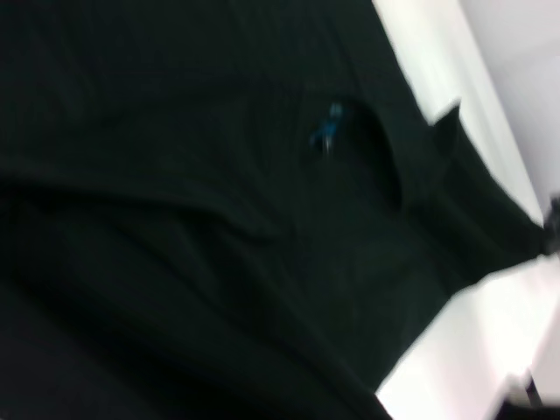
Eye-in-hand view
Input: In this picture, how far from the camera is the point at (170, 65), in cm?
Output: Close to 27.1 cm.
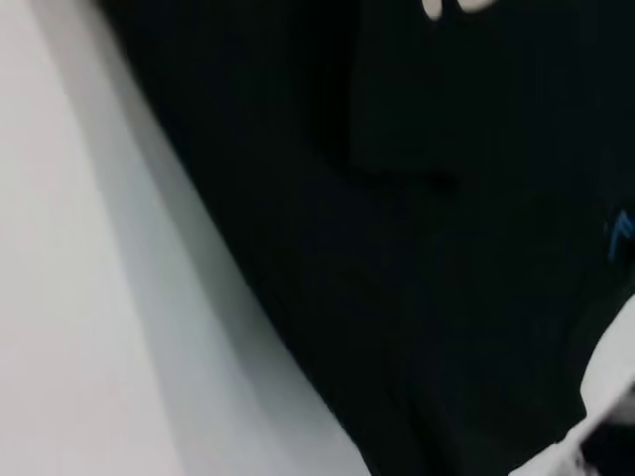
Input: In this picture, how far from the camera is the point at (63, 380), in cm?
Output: Close to 16.3 cm.
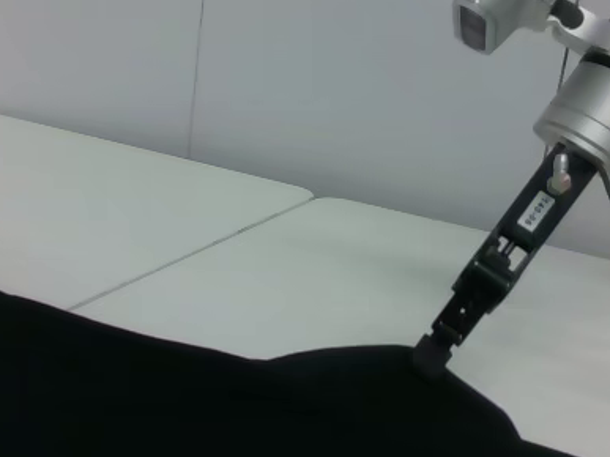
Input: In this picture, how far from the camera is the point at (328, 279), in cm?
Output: Close to 73.1 cm.
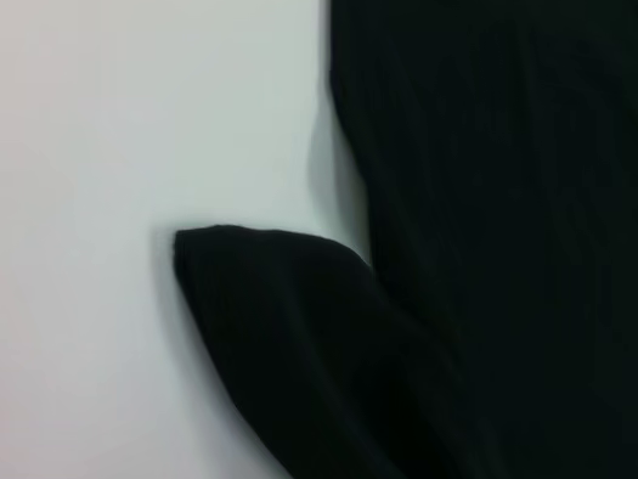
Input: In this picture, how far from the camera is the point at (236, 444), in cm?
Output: Close to 20.0 cm.
